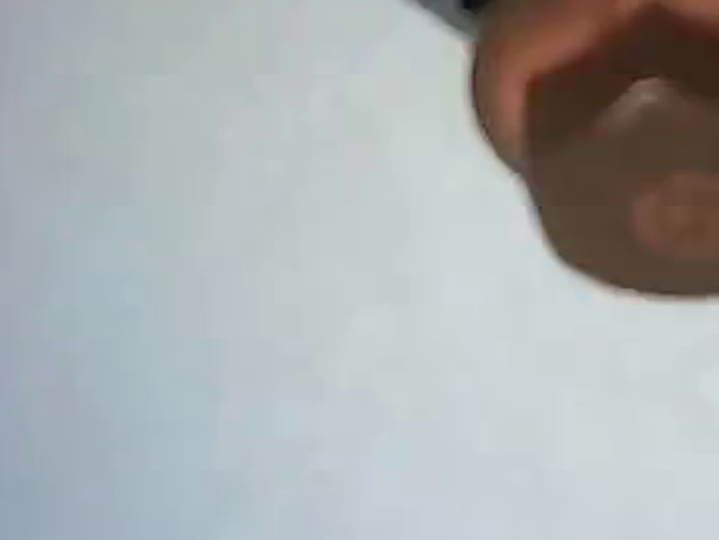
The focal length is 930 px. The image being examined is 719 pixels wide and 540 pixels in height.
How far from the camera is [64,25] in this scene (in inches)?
8.61

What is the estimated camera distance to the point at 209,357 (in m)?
0.249

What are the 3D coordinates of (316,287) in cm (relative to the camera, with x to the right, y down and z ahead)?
(-1.1, 0.4, 23.7)

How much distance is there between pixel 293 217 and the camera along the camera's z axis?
23.0cm

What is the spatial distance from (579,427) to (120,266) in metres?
0.125

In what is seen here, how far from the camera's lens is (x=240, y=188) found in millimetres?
229

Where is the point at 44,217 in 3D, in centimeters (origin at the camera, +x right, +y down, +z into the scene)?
(-7.8, -1.3, 23.9)

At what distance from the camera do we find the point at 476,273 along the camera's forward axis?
0.230 meters

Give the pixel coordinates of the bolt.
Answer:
(685, 118)

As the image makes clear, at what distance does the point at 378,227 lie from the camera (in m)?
0.229

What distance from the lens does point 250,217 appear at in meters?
0.232

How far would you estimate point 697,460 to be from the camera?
0.242 meters

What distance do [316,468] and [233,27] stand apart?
119 mm

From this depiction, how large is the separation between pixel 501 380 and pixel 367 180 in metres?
0.063

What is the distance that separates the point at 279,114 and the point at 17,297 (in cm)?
8.6
